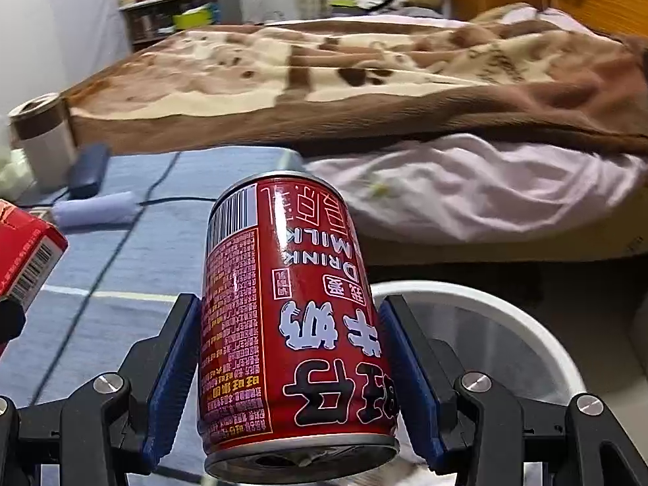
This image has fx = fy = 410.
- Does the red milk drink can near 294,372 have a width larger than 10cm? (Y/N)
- N
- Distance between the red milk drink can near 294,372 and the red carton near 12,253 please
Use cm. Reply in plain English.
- approx 13.7cm
